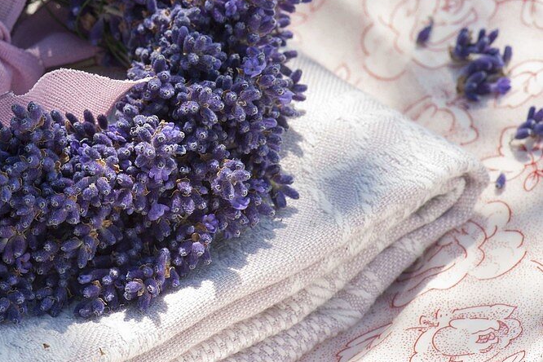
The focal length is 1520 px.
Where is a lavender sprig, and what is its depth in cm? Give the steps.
Location: (480, 64)
Endpoints: (465, 28), (488, 94)
Size in the image = √((488 − 465)² + (94 − 28)²) = 70 px
True size ≈ 1.9 cm
Distance = focal length × true size / size in the image = 1520 × 1.9 / 70 = 41.3 cm
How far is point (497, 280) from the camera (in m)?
0.37
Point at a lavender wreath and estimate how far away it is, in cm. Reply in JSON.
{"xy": [28, 161], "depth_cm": 34.0}
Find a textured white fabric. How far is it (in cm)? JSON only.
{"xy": [243, 281], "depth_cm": 35.4}
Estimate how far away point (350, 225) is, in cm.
36.6
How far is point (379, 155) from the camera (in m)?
0.38
